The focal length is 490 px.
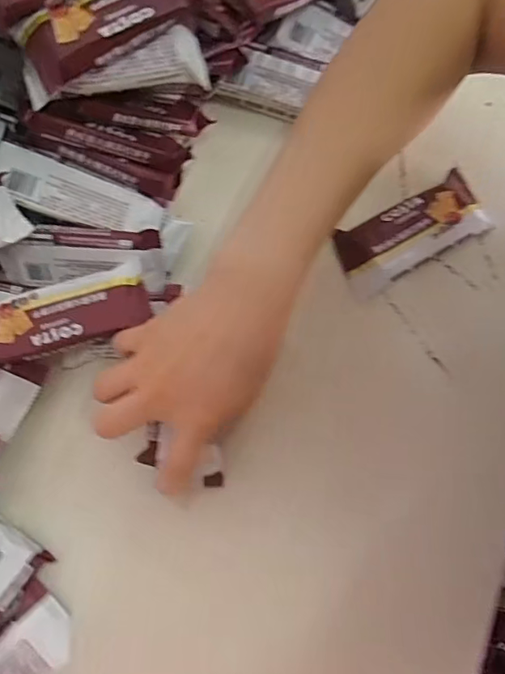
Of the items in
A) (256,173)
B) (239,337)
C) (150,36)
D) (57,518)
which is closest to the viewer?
(239,337)

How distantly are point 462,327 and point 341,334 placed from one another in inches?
3.50

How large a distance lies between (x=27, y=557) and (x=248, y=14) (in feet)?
1.283

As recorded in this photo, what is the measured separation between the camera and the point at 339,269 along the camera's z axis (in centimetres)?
36.2

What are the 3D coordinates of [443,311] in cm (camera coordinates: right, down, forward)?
(14.1, -1.9, 35.6)

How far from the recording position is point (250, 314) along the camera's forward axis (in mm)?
272

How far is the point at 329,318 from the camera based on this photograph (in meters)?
0.359

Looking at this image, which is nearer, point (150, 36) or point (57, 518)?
point (150, 36)

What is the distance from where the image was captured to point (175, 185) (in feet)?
1.167

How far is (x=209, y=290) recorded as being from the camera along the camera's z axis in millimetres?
278

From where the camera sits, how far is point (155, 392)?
0.284 m

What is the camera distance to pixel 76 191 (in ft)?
1.137

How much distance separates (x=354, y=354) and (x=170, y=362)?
14.5 centimetres

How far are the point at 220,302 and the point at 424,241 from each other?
172 mm

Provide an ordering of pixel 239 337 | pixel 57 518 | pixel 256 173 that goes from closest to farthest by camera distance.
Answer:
pixel 239 337
pixel 57 518
pixel 256 173

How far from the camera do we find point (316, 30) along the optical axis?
1.249ft

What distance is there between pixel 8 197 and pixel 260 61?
213mm

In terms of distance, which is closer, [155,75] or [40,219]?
[155,75]

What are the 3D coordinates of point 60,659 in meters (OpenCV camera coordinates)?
(-0.119, 0.200, 0.305)

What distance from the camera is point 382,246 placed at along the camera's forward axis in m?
0.355

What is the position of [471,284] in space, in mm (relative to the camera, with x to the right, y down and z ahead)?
(164, -39, 359)

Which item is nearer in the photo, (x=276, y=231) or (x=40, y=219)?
(x=276, y=231)

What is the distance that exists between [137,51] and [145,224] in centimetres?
10.8
